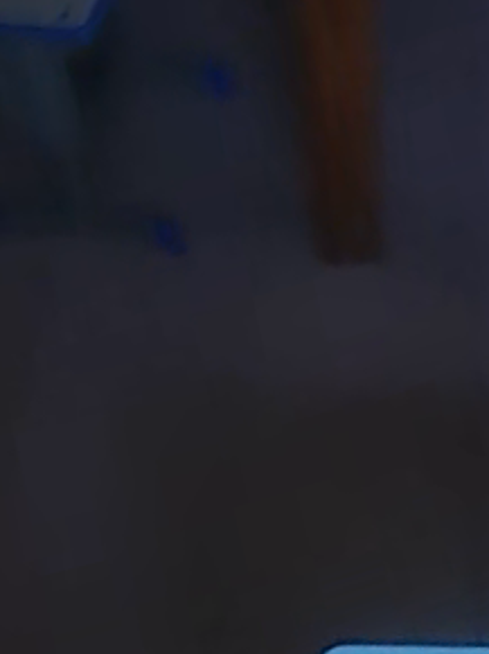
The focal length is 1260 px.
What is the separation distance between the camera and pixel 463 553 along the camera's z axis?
1729 mm

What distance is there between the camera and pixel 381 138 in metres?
1.66

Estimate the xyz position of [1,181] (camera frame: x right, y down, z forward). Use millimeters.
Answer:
(-347, -208, 1844)

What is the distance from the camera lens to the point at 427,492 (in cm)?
175.0

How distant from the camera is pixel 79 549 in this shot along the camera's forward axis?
179.2 centimetres

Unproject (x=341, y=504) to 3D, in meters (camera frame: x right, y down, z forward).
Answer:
(0.136, 0.248, 1.754)

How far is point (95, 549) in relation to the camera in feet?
5.88

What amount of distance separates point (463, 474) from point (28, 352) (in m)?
0.65

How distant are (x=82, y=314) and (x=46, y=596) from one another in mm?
398

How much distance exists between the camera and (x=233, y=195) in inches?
71.08

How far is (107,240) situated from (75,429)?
10.79 inches

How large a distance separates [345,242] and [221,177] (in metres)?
0.20

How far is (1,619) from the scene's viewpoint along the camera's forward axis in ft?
5.77

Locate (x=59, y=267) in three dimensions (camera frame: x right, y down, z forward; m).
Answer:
(-0.262, -0.085, 1.826)

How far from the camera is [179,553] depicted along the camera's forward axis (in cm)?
177.3

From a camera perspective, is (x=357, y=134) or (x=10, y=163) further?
(x=10, y=163)

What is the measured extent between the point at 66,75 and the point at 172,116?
158mm

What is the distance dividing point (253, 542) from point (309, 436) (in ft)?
0.55

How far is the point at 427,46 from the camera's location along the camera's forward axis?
1.60 metres
